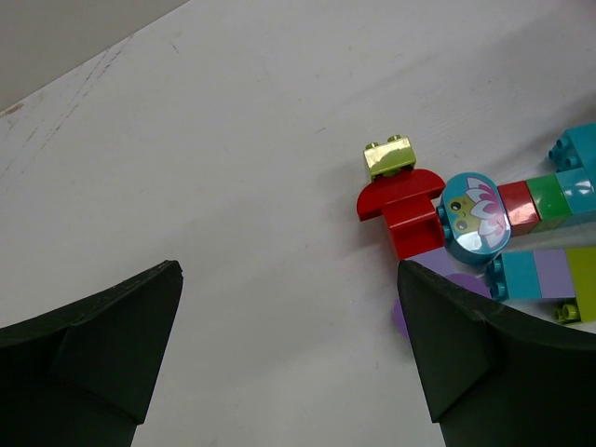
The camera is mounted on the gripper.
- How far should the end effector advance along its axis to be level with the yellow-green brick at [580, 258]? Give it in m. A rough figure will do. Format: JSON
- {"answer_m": 0.05}
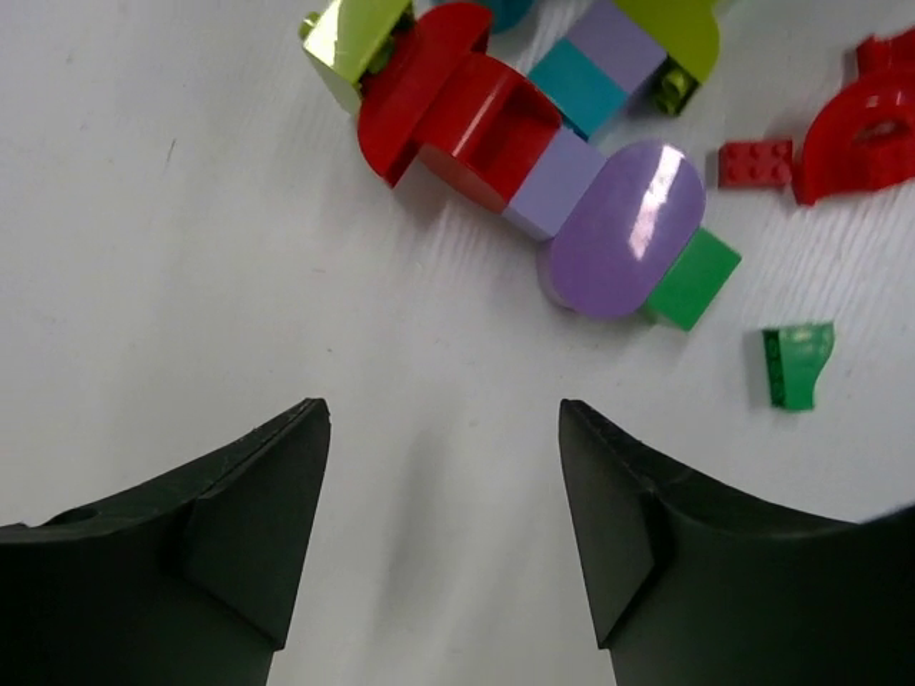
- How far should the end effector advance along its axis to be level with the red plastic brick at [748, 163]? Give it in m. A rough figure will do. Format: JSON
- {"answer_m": 0.10}
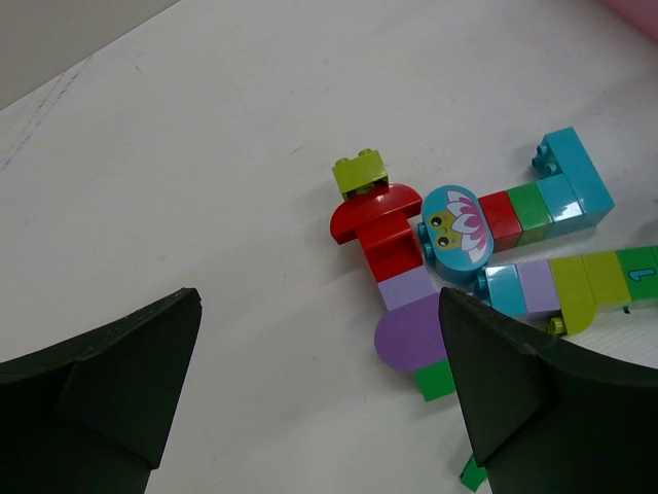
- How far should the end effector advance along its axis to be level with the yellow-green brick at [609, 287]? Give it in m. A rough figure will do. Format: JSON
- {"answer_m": 0.05}
